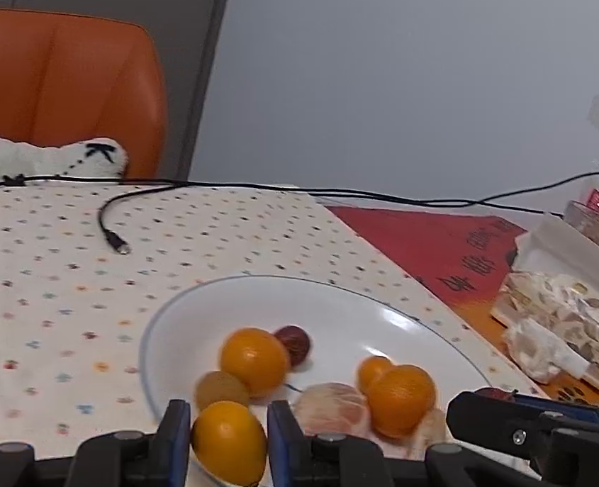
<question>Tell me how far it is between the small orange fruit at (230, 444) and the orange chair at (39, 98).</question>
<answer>approx. 87.3cm</answer>
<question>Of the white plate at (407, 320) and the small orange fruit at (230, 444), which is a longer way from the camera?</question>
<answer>the white plate</answer>
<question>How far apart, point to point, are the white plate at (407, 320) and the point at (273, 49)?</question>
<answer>approx. 135.0cm</answer>
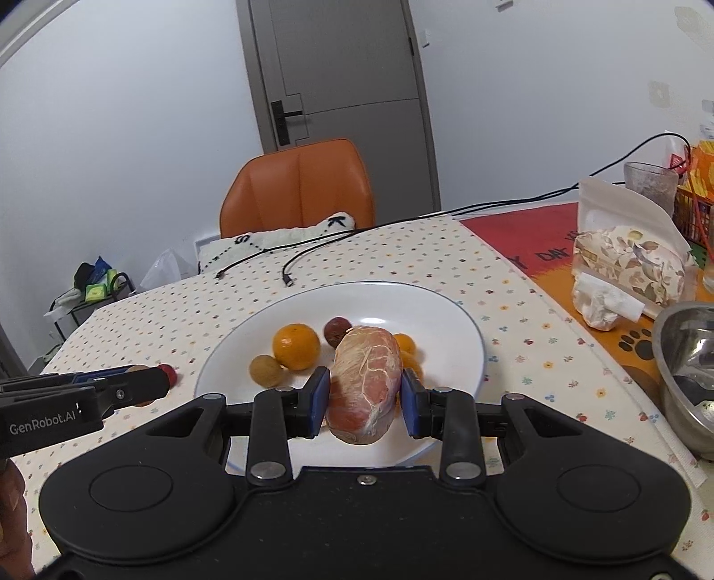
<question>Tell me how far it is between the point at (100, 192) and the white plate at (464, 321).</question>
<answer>approx. 206.0cm</answer>
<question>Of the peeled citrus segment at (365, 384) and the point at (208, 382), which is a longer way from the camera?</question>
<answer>the point at (208, 382)</answer>
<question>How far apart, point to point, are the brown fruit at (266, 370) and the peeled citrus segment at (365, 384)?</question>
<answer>approx. 14.3cm</answer>
